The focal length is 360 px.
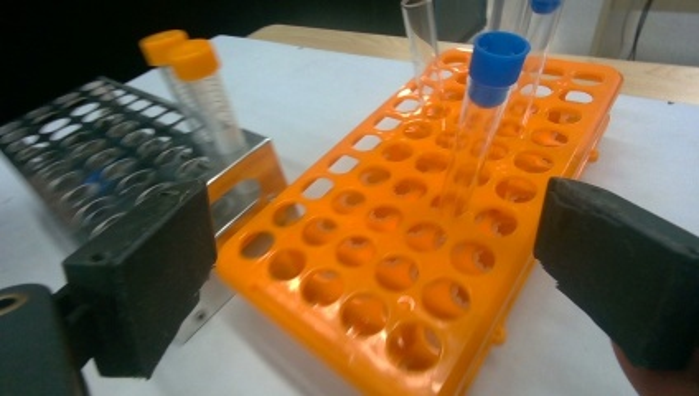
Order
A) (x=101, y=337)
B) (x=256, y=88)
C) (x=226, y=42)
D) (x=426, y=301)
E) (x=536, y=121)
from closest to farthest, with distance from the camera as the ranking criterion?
(x=101, y=337) → (x=426, y=301) → (x=536, y=121) → (x=256, y=88) → (x=226, y=42)

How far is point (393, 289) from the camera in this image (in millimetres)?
145

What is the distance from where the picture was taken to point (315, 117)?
13.60 inches

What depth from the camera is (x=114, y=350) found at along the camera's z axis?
0.07m

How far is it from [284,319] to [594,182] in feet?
0.68

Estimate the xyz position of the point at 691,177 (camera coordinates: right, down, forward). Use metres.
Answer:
(0.206, -0.012, 0.214)

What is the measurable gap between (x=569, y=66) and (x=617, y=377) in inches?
7.36

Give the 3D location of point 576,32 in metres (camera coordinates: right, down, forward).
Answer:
(0.923, -0.672, 1.444)

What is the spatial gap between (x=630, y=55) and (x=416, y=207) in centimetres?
148.2

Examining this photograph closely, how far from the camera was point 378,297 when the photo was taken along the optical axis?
0.467 ft

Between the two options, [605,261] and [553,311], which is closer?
[605,261]

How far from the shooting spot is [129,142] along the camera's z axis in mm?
223

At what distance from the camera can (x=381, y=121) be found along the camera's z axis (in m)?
0.24

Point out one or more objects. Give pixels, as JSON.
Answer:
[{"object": "clear uncapped tube", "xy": [422, 50]}]

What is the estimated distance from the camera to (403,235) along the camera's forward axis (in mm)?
162

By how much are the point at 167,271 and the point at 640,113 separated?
32.6 cm

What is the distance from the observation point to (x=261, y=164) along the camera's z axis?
198mm

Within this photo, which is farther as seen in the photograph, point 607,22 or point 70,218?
point 607,22
